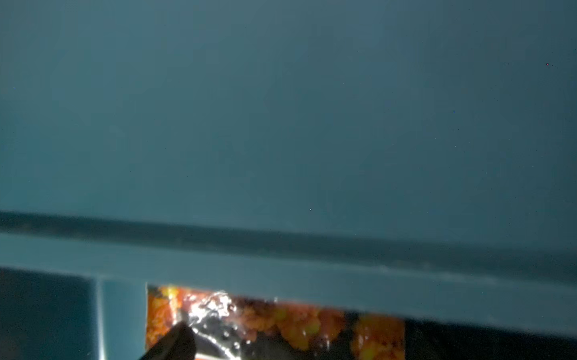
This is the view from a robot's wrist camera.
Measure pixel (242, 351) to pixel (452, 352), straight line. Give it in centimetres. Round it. about 8 centimetres
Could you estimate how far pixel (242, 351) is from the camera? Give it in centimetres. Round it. about 11 centimetres
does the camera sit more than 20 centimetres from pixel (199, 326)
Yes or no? no
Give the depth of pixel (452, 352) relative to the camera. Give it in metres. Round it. about 0.07 metres
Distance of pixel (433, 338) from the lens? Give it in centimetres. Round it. about 7 centimetres
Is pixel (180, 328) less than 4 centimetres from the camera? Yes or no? no
